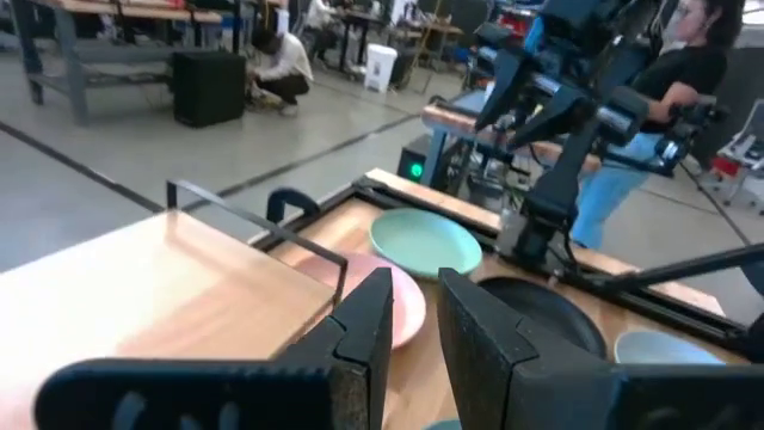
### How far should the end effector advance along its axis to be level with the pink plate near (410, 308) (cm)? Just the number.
36.4

